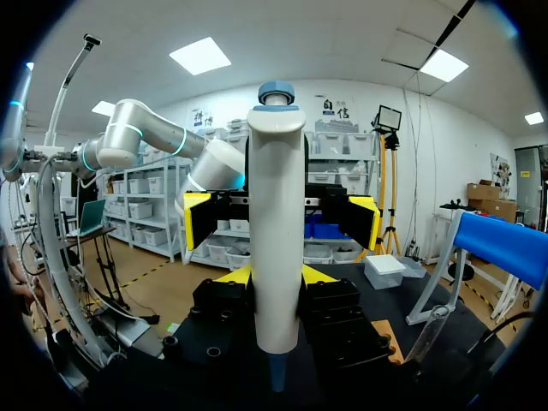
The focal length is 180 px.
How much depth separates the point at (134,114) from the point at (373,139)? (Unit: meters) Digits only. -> 1.28
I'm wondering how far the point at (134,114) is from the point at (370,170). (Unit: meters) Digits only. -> 2.19
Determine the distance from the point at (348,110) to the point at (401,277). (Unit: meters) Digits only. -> 2.32
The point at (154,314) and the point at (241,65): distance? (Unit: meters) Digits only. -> 2.90
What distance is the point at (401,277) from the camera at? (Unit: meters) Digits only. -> 0.43
